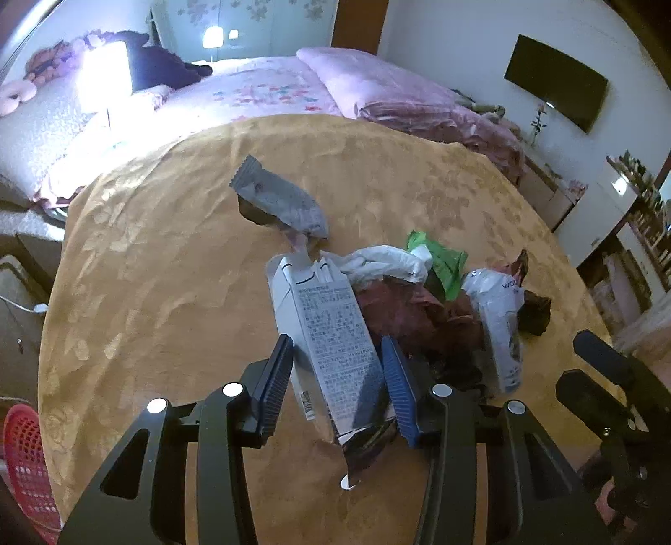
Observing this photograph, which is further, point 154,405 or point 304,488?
point 304,488

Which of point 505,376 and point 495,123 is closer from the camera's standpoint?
point 505,376

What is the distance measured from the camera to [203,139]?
25.9cm

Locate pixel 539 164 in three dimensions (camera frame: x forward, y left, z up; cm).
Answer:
(115.2, -131.3, 73.4)

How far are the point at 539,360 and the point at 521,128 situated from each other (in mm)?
2242

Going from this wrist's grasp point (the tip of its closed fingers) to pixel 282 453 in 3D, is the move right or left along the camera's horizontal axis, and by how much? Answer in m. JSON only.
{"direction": "left", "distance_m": 0.027}

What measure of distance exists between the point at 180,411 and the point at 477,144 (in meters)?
1.007

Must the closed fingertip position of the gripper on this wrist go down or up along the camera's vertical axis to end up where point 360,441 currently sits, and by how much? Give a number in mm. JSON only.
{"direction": "down", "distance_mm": 36}

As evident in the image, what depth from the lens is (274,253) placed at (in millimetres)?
176

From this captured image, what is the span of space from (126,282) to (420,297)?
192 mm

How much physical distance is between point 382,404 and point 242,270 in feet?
0.391

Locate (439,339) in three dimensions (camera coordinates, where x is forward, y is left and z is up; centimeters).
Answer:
(12.3, -5.3, -3.1)

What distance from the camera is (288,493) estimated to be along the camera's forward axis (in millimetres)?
95

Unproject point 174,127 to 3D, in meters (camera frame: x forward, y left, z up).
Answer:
(0.577, 0.494, 0.464)

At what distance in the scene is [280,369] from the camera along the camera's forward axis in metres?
0.095

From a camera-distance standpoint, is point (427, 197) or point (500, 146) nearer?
point (427, 197)

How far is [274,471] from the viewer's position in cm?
10.1

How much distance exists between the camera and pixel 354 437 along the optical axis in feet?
0.320

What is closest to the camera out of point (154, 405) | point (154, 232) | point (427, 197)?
point (154, 405)

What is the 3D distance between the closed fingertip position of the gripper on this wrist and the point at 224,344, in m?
0.064

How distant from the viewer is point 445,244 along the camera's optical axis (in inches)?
8.43

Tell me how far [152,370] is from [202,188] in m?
0.164

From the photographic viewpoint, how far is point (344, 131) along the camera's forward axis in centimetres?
32.2

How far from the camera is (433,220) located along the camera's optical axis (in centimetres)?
23.0

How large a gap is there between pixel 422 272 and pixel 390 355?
6.1 cm

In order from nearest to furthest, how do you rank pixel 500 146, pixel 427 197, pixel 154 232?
pixel 154 232 → pixel 427 197 → pixel 500 146

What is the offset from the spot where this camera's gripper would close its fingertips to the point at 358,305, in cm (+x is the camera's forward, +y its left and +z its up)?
(0.2, -1.2, 2.1)
